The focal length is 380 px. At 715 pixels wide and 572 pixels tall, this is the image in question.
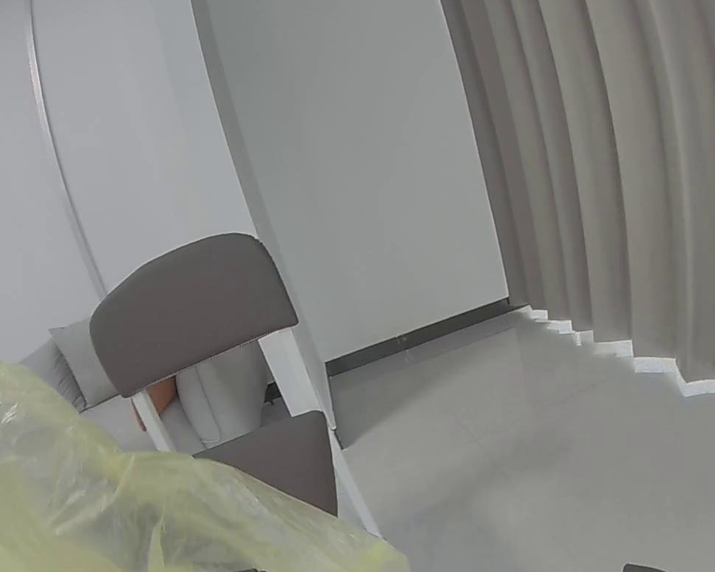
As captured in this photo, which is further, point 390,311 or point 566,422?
point 390,311

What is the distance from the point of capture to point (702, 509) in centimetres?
51.9

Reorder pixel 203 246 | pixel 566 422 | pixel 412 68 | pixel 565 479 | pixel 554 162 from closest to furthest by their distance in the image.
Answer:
pixel 203 246 → pixel 565 479 → pixel 566 422 → pixel 554 162 → pixel 412 68

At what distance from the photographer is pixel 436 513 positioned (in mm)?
856

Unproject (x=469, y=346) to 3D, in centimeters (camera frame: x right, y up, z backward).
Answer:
(55.3, -29.0, -184.4)

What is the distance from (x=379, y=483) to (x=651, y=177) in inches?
50.42

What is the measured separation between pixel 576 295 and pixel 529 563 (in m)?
1.201

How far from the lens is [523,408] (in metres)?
1.179

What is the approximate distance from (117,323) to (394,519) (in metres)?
0.801

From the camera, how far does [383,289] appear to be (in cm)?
201.6

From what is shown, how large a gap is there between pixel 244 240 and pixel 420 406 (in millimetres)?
1013

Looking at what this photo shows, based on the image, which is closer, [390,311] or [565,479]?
[565,479]

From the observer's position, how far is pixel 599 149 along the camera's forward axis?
1173 millimetres

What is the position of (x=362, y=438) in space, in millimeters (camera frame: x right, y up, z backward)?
(7, -553, -1344)

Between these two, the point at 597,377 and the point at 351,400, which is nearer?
the point at 597,377

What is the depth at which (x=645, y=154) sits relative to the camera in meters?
0.982

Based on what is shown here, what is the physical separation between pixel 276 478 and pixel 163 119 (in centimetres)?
180.2

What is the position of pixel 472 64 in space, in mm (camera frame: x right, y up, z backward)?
(526, 1145, -1819)

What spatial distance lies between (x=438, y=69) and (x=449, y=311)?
1.284 meters

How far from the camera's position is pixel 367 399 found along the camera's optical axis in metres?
1.641

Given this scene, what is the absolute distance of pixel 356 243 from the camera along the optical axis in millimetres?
1984

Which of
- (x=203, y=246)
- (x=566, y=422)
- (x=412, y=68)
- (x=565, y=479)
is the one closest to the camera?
(x=203, y=246)

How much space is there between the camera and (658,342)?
1079mm
